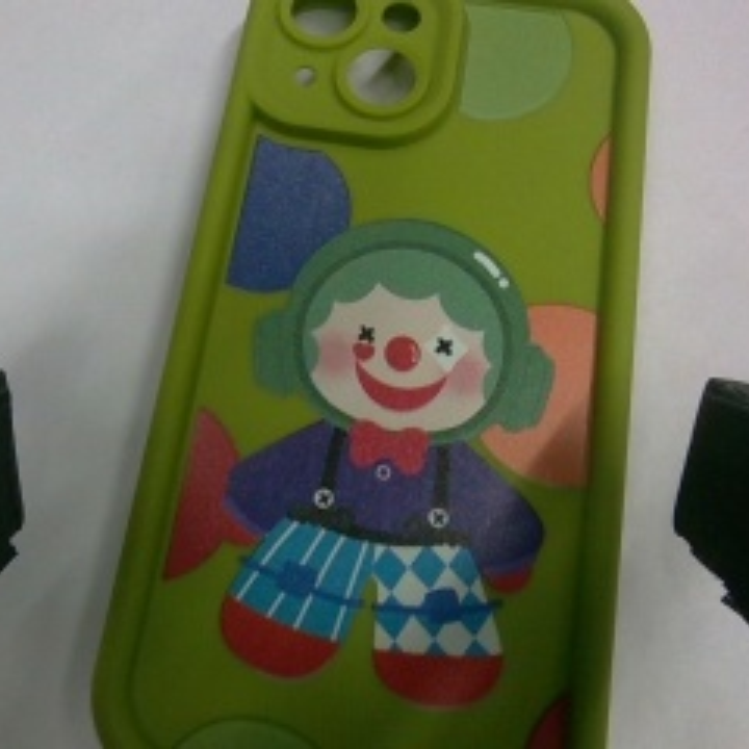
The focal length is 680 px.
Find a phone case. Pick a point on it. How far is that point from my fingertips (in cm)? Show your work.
Where the fingertips would meet: pixel (341, 420), depth: about 11.4 cm
Phone case: pixel (363, 600), depth: about 10.3 cm
Forward = object depth - fingertip depth = 10.3 - 11.4 = -1.1 cm
Right of the fingertips: about 0.2 cm
Down from the fingertips: about 2.7 cm
Distance = sqrt(forward^2 + right^2 + down^2) = sqrt((-1.1)^2 + 0.2^2 + 2.7^2) = 2.9 cm
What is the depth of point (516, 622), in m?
0.101
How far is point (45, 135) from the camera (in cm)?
13.8
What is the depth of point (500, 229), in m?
0.117
